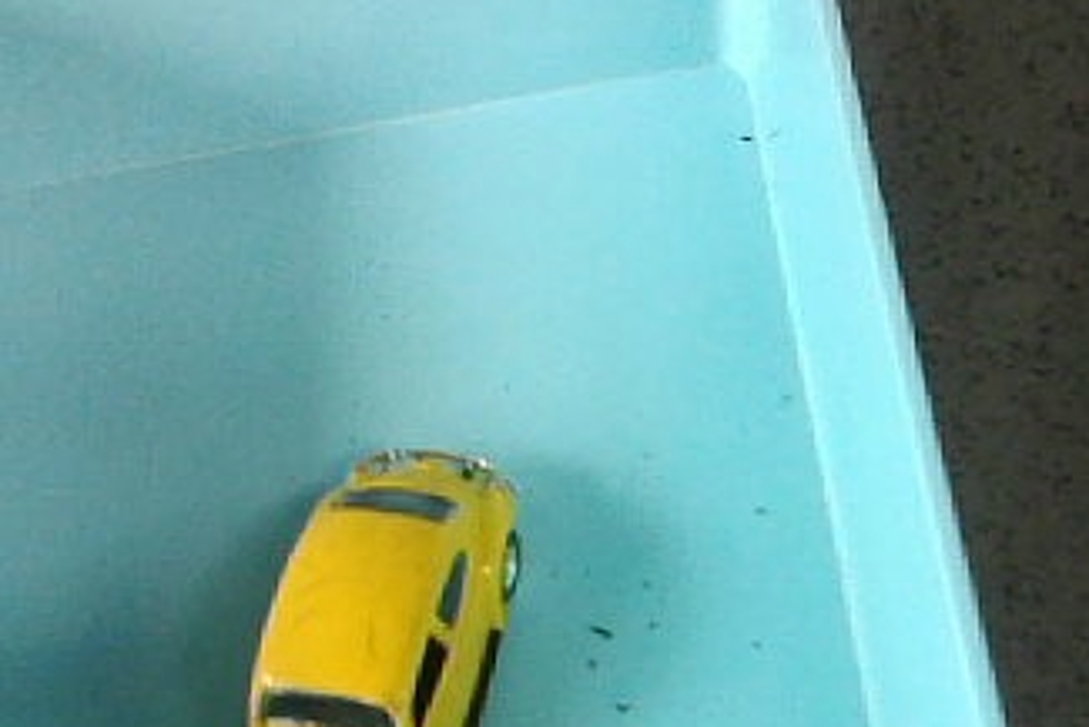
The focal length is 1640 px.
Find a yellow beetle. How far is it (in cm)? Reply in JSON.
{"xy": [387, 624], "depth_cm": 33.0}
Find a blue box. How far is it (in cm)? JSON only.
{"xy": [112, 179], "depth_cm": 44.1}
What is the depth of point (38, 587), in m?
0.390
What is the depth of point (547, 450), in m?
0.393
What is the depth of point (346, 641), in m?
0.328
